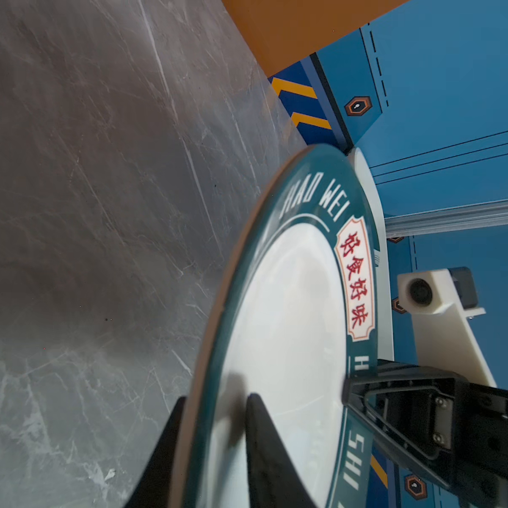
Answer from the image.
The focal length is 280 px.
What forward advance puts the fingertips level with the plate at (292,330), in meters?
0.041m in the pointing direction.
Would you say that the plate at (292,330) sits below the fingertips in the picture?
No.
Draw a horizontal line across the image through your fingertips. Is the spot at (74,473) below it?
Yes.
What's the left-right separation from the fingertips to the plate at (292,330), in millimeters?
Approximately 36mm right.
